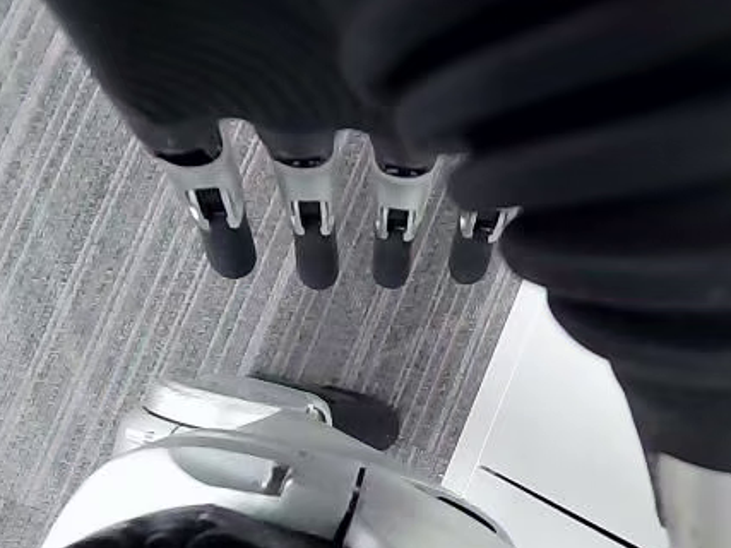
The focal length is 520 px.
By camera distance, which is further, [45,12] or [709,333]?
[45,12]

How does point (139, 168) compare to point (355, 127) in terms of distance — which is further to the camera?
point (139, 168)

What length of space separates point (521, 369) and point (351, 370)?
0.194 m

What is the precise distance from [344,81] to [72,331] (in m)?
0.586

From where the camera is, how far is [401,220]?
0.609 ft

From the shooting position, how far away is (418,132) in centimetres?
7.2

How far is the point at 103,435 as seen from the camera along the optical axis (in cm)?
56.7

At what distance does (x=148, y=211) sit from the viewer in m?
0.598

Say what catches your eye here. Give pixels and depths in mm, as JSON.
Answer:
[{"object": "floor", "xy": [0, 256], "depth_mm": 585}]

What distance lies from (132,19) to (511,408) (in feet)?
1.541

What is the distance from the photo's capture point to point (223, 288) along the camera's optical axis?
59.1cm

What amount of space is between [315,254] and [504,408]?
14.41 inches

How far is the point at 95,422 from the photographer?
568 mm

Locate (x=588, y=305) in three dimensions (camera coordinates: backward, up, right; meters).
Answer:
(-0.068, -0.004, 0.031)

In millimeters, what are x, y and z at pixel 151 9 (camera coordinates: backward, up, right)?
(-73, 32, -26)

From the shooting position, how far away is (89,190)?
59.7 cm

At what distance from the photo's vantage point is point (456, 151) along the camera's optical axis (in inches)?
2.85

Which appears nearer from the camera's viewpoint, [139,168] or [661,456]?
[661,456]
